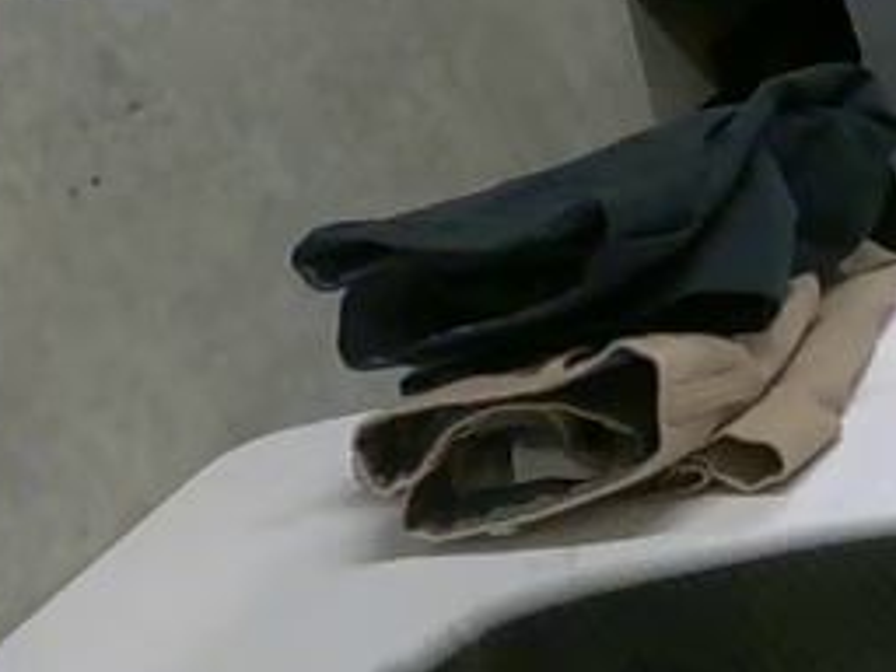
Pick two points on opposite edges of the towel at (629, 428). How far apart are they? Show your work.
Actual size ≈ 23.0 cm
Endpoints: (403, 504), (874, 347)
Size in the image = √((874 - 403)² + (504 - 347)²) = 496 px
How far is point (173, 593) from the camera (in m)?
0.758
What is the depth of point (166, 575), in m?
0.790
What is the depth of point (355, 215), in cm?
117.3
